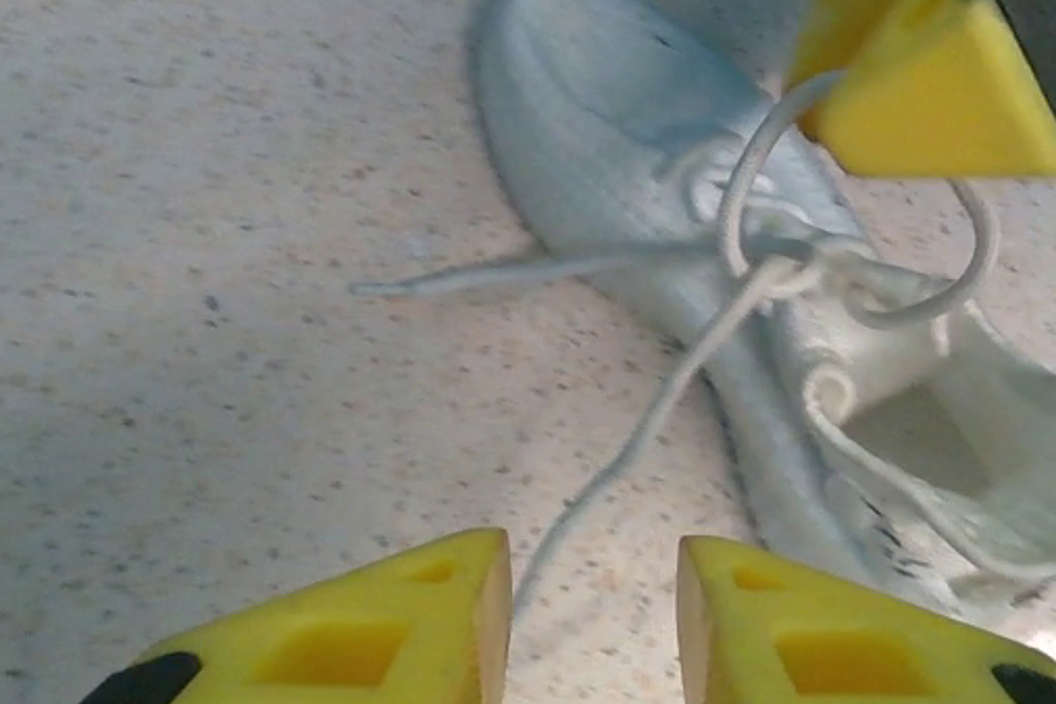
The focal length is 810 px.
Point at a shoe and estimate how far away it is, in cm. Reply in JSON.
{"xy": [1027, 488], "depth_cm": 17.8}
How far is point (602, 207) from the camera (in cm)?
23.8
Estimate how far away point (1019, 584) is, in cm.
17.5
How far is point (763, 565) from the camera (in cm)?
8.1
